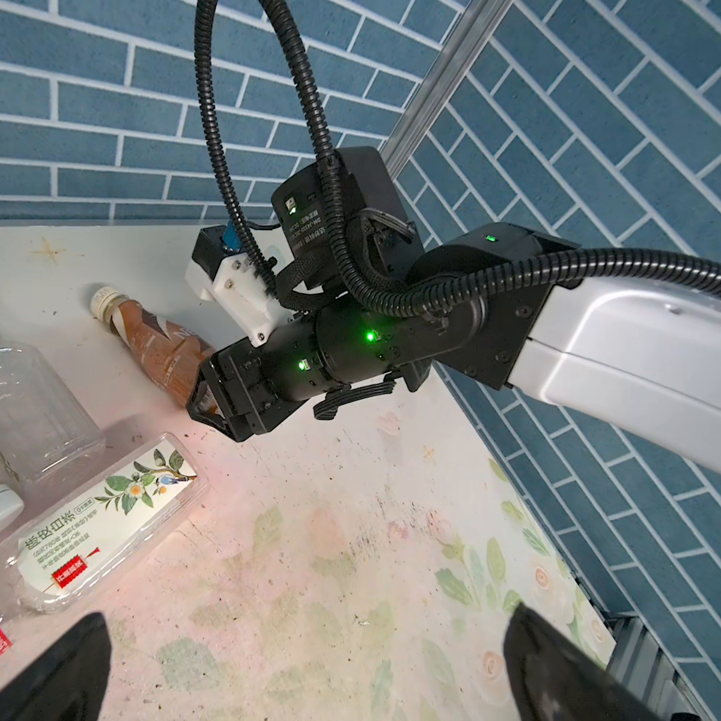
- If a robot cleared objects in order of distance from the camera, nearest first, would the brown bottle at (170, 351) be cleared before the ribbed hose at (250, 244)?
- No
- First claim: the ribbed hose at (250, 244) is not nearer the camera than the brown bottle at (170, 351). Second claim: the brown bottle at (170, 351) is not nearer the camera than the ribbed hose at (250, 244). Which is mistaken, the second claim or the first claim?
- The first claim
